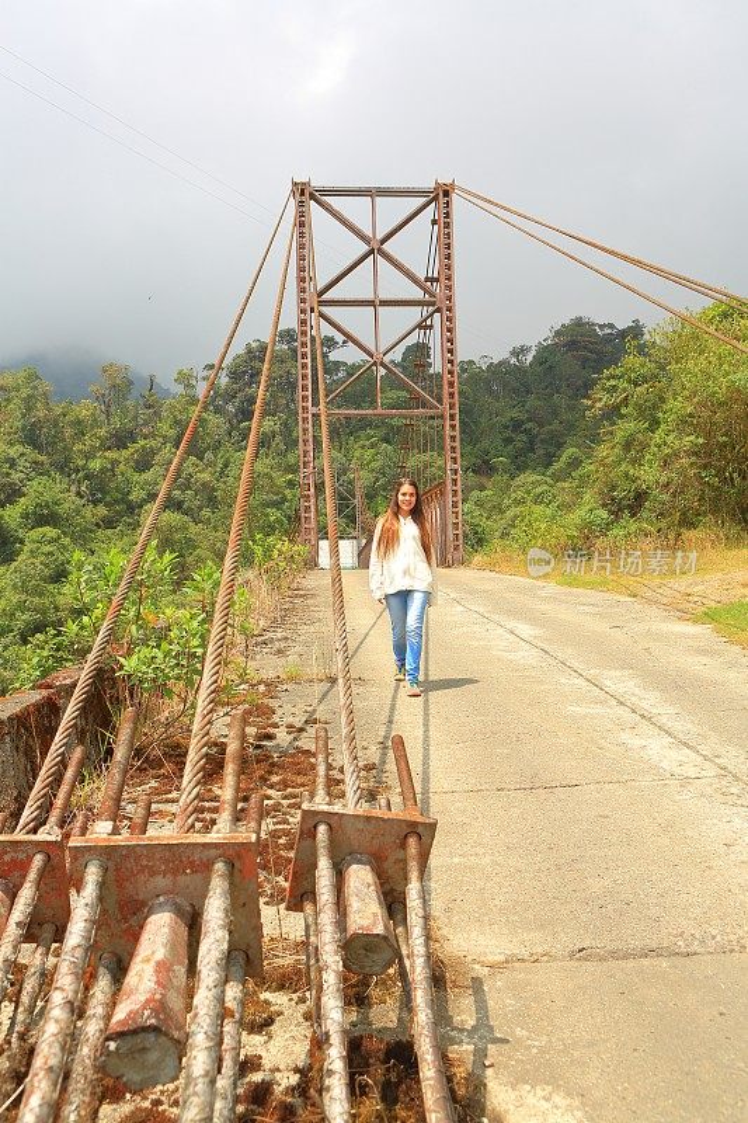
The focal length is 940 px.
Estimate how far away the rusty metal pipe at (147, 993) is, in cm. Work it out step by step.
Opposite edges: (169, 897), (136, 1091)
Real size ≈ 26.1 cm
Size in pixels = √((169 − 136)² + (1091 − 897)²) = 197 px
Distance from the camera = focal length × real size ÷ size in pixels = 940 × 26.1 ÷ 197 = 124.5 cm
